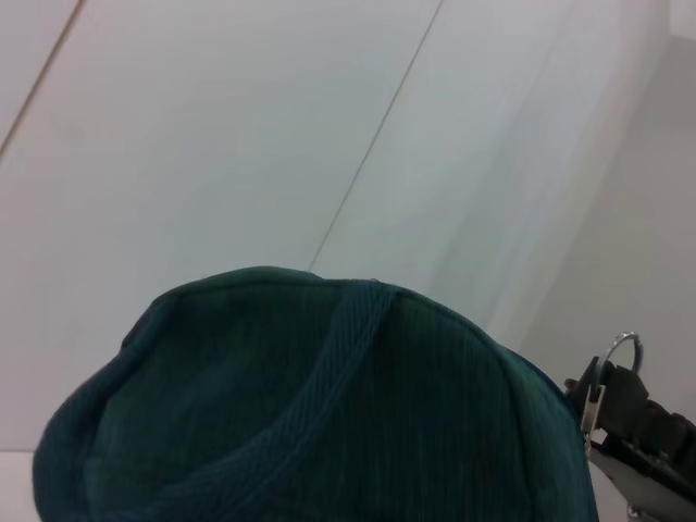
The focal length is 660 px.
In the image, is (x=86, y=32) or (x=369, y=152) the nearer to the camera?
(x=86, y=32)

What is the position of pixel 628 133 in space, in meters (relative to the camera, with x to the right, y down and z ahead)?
(0.664, -0.304, 1.550)

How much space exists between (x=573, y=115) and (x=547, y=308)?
1.672 ft

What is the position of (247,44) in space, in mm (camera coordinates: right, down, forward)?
(-72, -169, 512)

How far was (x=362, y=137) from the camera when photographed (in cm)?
69.0

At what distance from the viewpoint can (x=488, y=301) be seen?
4.036 ft

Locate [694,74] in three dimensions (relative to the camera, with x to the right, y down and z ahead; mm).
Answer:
(816, -439, 1546)

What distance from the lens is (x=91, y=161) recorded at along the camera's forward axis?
1.458 ft

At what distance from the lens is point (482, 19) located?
78.7 cm

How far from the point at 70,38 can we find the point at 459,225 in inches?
26.77

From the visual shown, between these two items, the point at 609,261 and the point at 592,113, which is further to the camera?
the point at 609,261

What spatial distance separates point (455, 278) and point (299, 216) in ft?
1.499

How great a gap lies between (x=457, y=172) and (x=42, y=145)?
23.69 inches

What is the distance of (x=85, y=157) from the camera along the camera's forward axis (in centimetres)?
43.9

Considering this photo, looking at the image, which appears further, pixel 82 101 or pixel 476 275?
pixel 476 275

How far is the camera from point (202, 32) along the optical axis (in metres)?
0.474

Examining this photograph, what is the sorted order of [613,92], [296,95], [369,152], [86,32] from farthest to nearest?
[613,92], [369,152], [296,95], [86,32]

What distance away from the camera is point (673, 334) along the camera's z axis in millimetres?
1452

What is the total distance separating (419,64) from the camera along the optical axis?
2.352 ft

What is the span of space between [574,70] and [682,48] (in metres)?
0.652

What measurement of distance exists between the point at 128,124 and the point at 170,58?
54 mm

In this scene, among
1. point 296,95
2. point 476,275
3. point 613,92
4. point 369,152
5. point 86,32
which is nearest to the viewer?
point 86,32

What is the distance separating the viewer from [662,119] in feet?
5.073
